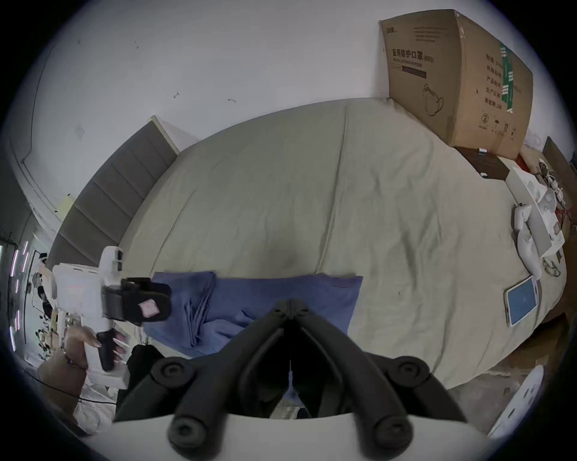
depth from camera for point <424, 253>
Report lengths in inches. Measured from the camera, point <424, 253> is 9.0 in away.
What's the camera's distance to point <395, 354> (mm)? The depth of point <395, 354> is 164 mm.
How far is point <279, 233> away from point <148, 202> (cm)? In the real scene, point <279, 233> and point <148, 202> are separated by 84.9 cm, point to point.
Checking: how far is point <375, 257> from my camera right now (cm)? The depth of point <375, 257> is 25.4 cm.
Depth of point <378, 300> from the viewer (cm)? The z-distance from the camera to point <378, 300> is 21.7 cm.
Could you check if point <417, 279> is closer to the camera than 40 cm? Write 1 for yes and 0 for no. 1
